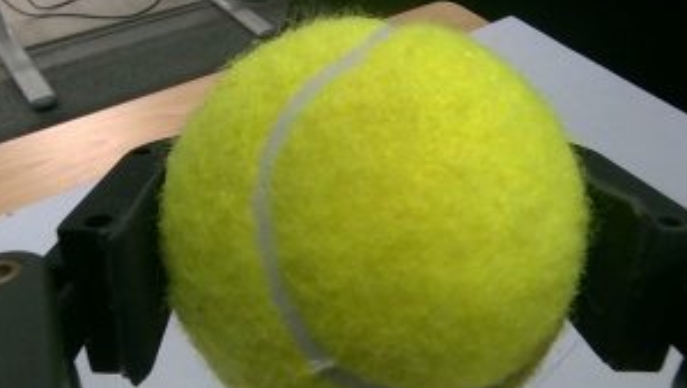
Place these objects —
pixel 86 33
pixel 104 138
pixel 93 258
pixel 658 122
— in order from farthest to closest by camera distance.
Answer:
pixel 86 33, pixel 658 122, pixel 104 138, pixel 93 258

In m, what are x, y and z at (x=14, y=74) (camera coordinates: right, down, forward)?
(-0.972, -0.353, 1.444)

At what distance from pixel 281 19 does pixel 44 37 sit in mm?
853

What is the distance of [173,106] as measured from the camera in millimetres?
467

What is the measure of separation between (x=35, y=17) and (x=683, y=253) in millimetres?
2127

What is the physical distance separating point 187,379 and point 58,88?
1.518m

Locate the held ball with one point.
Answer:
(377, 223)

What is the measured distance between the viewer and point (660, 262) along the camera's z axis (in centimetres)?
7.9

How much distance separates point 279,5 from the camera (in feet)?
6.830

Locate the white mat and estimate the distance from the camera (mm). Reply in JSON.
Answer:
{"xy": [642, 145], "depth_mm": 498}

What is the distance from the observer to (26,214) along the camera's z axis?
0.331 meters

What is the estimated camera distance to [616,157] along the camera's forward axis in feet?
1.564

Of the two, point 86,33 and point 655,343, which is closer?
point 655,343

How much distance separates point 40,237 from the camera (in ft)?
1.045

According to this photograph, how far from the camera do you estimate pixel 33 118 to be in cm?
138.6

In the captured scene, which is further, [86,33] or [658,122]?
[86,33]

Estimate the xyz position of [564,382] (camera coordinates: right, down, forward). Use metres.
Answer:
(0.134, 0.115, 0.304)

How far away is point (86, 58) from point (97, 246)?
181.2cm

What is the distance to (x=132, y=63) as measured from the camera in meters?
1.643
